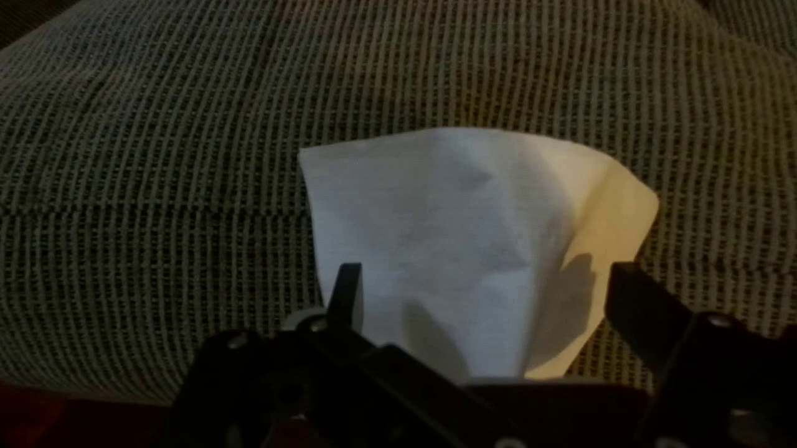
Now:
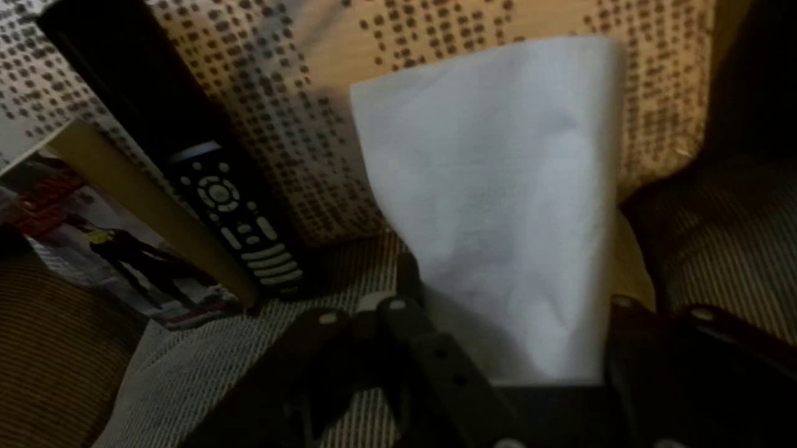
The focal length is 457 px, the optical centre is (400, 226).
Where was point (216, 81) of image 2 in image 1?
out of view
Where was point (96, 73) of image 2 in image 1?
out of view
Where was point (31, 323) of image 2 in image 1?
out of view
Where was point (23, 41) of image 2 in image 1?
out of view
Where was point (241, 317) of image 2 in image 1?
out of view
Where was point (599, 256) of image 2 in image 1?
moved
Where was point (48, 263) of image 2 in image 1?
out of view
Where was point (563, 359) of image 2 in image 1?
moved
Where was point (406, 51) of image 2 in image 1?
out of view
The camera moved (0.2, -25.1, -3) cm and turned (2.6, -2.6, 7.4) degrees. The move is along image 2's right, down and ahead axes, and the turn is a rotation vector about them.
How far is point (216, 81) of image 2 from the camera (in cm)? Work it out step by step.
Match in image 1: out of view, so can't triangulate
Depth by eye: about 27.1 cm
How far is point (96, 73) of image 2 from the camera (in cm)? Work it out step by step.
Match in image 1: out of view, so can't triangulate
Depth by eye: about 25.4 cm
